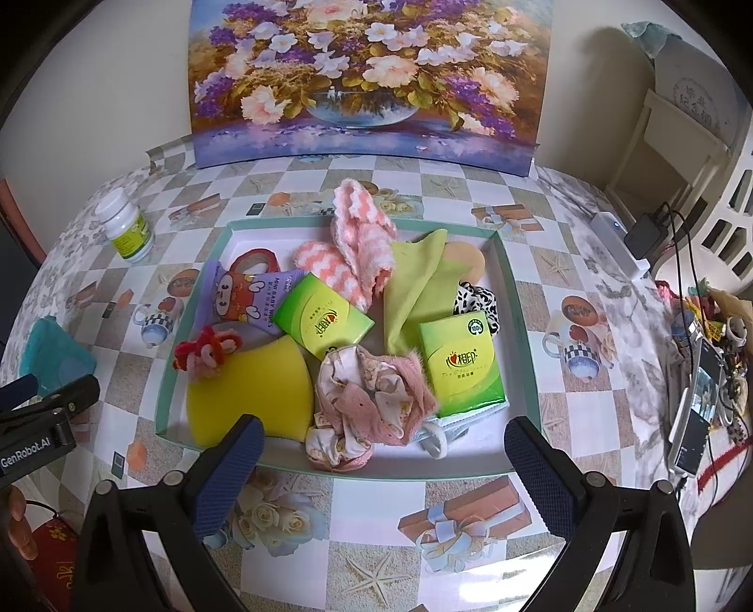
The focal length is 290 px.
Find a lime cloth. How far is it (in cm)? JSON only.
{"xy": [422, 287], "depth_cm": 21.2}
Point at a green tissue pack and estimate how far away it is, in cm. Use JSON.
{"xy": [459, 349], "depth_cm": 17.9}
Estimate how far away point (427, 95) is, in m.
0.314
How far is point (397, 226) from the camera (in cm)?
27.5
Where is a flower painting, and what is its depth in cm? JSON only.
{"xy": [252, 107], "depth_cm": 32.1}
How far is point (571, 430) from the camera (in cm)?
20.2
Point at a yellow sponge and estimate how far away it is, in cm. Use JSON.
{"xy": [268, 383], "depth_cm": 18.2}
